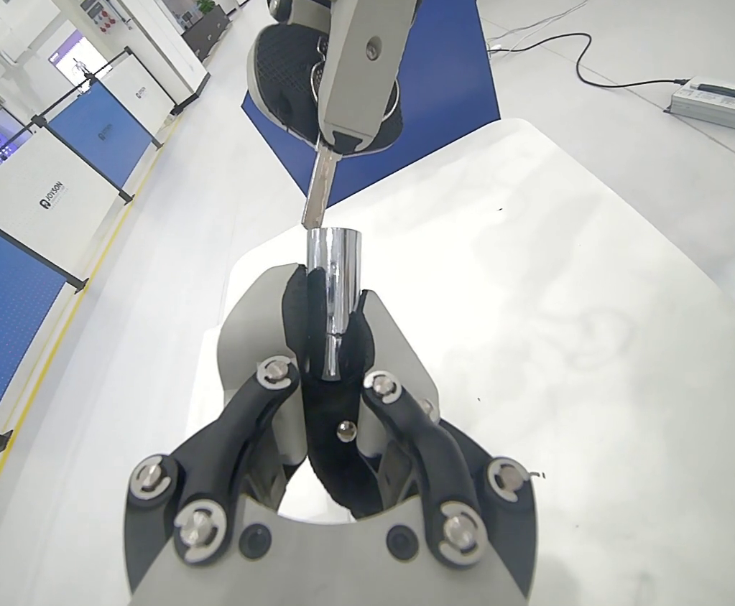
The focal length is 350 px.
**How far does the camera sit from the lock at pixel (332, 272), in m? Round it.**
0.1 m

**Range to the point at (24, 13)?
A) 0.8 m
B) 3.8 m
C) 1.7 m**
B)

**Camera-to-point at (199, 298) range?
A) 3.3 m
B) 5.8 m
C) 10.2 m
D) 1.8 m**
D)

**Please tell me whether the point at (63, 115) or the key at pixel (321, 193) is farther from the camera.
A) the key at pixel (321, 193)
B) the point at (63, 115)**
B)

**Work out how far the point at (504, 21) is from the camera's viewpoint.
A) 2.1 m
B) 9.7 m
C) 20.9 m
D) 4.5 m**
A)

